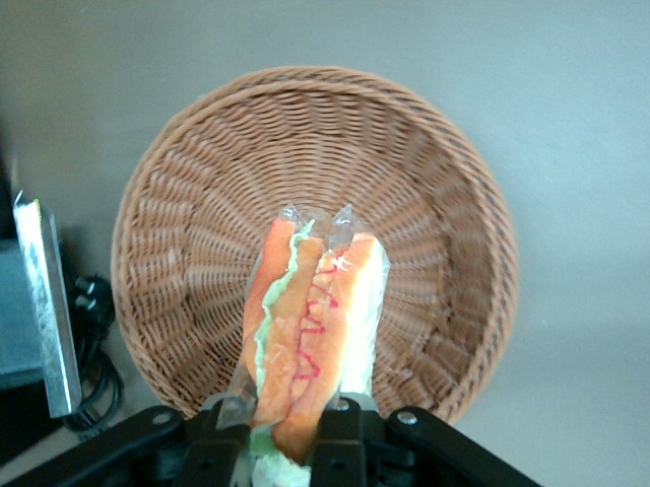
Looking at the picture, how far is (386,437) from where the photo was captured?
0.11 metres

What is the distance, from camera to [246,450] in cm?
10.1

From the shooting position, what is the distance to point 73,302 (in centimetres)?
32.4

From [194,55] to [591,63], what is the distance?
315 mm

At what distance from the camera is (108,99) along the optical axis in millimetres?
342

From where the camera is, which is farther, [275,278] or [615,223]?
[615,223]

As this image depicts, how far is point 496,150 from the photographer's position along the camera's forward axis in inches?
12.20

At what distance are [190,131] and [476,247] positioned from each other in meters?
0.22

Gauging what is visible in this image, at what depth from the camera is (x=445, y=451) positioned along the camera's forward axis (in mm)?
95

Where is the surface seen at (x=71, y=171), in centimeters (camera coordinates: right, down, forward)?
(-23.0, -6.9, 35.1)

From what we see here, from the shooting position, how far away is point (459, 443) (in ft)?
0.32

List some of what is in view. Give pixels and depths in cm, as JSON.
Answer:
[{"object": "sandwich", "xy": [310, 330], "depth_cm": 12.3}, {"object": "round reddish-brown wicker basket", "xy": [427, 183], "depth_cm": 29.4}]

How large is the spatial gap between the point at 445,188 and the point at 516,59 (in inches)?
4.83

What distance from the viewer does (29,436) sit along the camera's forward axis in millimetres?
321

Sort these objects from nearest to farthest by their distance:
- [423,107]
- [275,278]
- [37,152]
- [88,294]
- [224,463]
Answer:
[224,463] → [275,278] → [423,107] → [88,294] → [37,152]

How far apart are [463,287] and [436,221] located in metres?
0.05

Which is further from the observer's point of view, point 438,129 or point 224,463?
point 438,129

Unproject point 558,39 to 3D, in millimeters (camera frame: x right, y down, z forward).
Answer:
(176, -160, 298)
